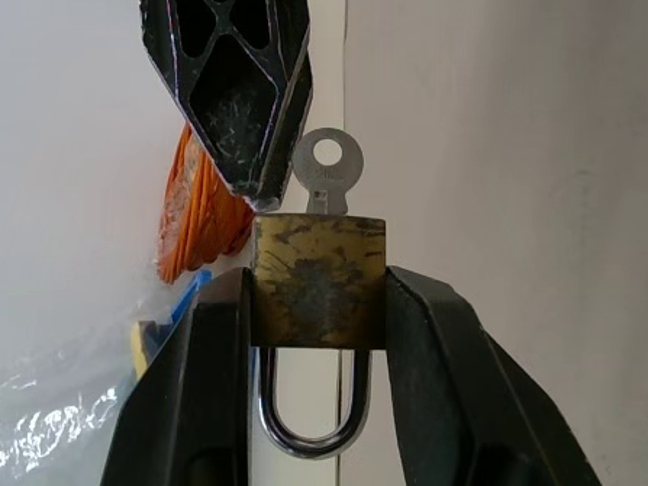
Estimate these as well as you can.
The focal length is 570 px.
depth of the surface at (51, 245) approximately 648 millimeters
How far is the surface at (325, 169) from me, looking through this camera? approximately 103 millimeters
Check which of the surface at (48, 438) and the surface at (560, 308) is farther from the camera. the surface at (48, 438)
The surface at (373, 66) vs the surface at (635, 141), which is nearer the lens? the surface at (635, 141)
Tell me the distance from the camera to the surface at (226, 364). approximately 68 millimeters
